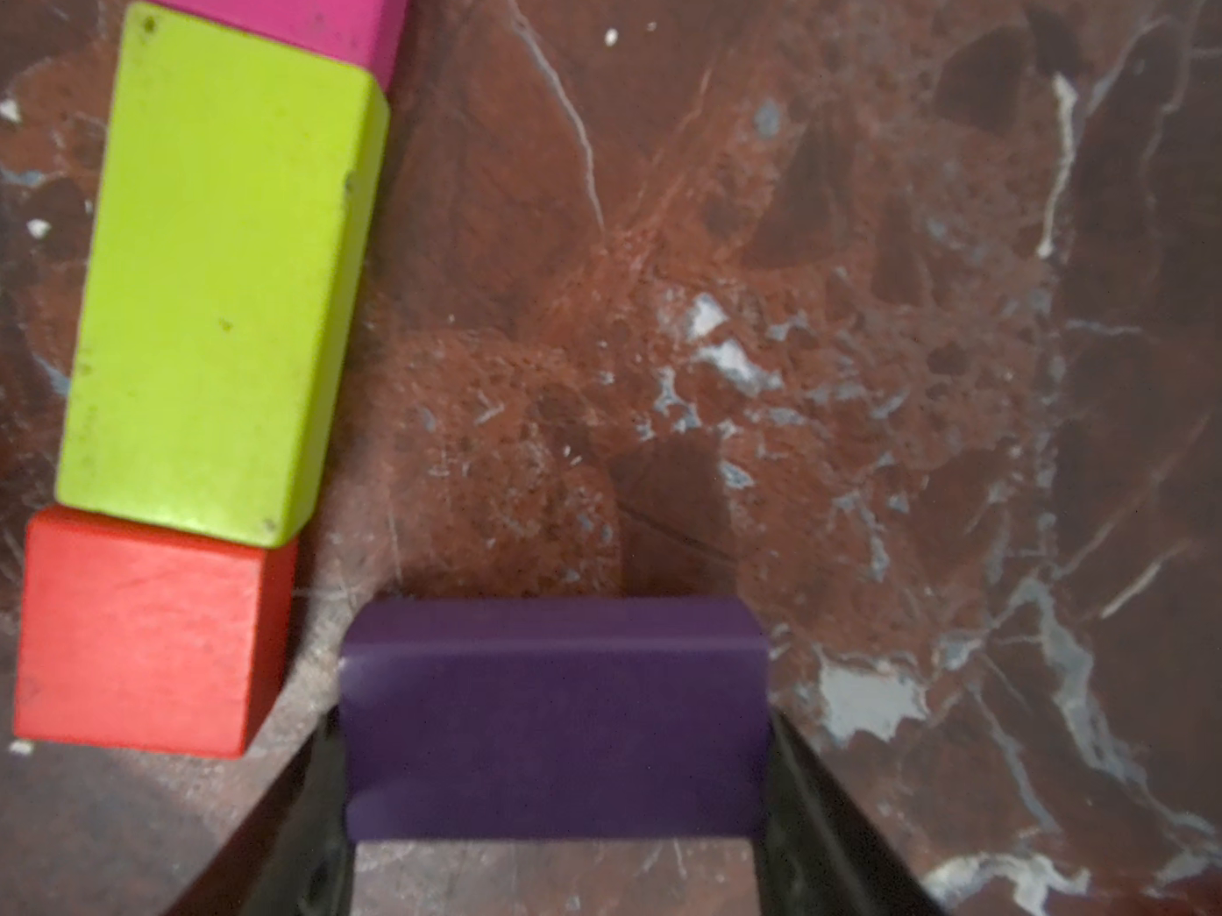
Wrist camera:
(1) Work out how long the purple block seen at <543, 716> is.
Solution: I'd say 6.0 cm.
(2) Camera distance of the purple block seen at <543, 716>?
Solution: Close to 8.3 cm.
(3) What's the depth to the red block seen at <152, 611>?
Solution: It's roughly 7.9 cm from the lens.
